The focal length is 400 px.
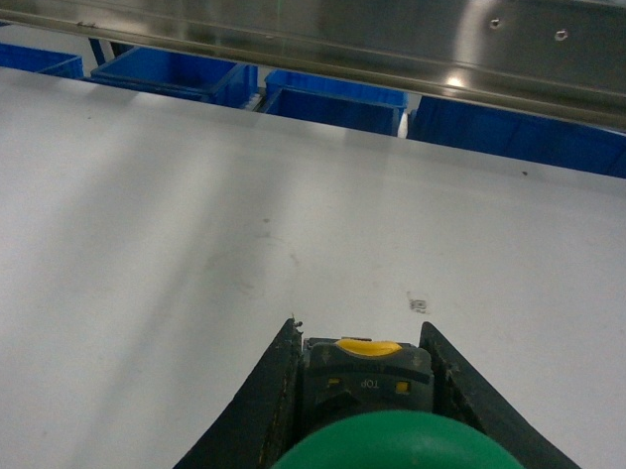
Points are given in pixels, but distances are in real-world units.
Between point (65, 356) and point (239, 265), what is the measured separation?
0.458 feet

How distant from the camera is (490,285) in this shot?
0.347 metres

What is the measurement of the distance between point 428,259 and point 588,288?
0.488ft

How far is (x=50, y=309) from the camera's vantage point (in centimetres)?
29.9

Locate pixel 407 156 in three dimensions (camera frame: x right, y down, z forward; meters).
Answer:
(0.108, -0.090, 0.456)

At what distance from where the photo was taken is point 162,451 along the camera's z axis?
0.241 meters

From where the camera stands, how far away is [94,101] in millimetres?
481

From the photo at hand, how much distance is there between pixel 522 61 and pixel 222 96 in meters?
0.887

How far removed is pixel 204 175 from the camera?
41.0cm

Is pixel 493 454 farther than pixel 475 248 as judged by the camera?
No

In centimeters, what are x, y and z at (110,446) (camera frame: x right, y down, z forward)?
(-12.4, 13.1, 24.1)

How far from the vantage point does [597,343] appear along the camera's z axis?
0.317 meters

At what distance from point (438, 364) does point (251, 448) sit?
0.042 metres

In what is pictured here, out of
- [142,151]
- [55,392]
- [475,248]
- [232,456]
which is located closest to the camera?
[232,456]

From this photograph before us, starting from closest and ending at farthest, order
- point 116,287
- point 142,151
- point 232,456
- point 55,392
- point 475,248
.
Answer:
point 232,456 → point 55,392 → point 116,287 → point 475,248 → point 142,151

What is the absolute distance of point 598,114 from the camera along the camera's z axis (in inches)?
14.79

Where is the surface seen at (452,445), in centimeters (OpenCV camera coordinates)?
(2.2, 3.4, 6.2)

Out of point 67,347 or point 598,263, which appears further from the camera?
point 598,263

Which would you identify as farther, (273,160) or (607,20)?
(273,160)

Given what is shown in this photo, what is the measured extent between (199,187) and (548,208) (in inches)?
14.35

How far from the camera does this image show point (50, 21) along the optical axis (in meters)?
0.420

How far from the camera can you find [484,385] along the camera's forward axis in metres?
0.076

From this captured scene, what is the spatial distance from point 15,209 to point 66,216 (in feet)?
0.154
